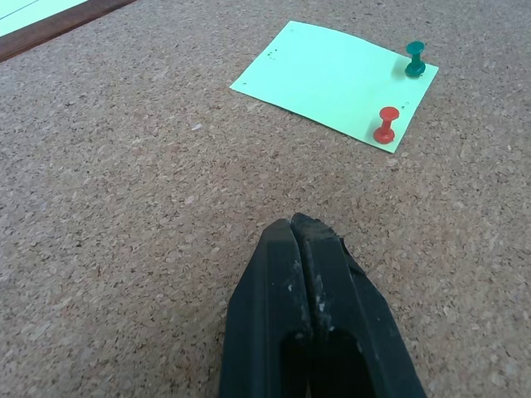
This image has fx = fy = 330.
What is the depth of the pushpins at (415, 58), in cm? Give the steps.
True size ≈ 1.6 cm
Opposite edges: (415, 42), (415, 77)
Apparent size = 77 - 42 = 35 px
Distance = focal length * true size / apparent size = 330 * 1.6 / 35 = 15.1 cm
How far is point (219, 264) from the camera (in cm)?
10.0
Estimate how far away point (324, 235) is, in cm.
8.4
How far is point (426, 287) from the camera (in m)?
0.10
